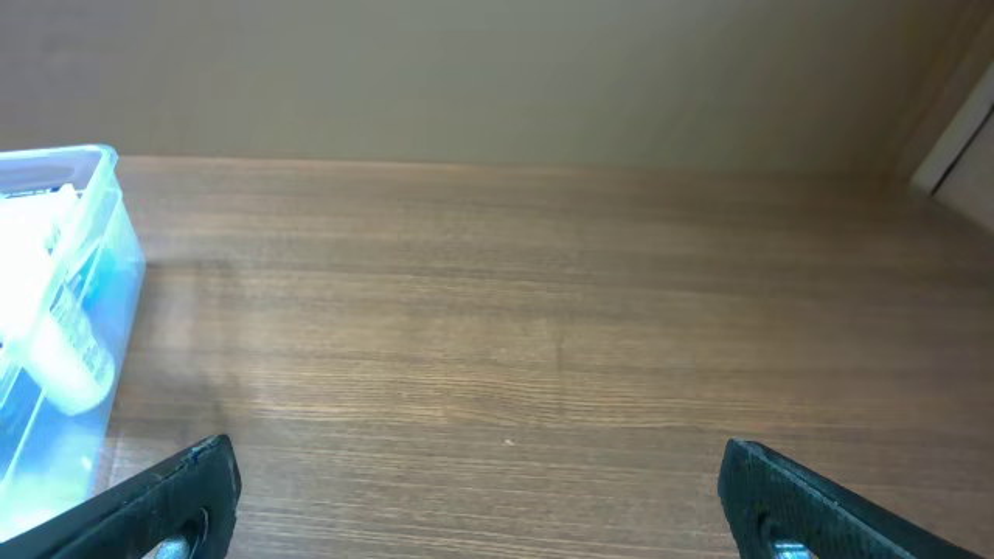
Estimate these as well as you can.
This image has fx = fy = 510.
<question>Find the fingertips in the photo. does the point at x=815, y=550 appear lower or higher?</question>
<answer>Lower.</answer>
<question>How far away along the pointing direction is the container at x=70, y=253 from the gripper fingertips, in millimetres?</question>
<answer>174 millimetres.</answer>
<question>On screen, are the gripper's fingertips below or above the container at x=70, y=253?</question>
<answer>Below.</answer>
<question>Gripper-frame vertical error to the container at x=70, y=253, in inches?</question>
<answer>Down: 1.1 inches.</answer>
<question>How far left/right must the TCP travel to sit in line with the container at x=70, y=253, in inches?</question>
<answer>Left: 8.9 inches.</answer>
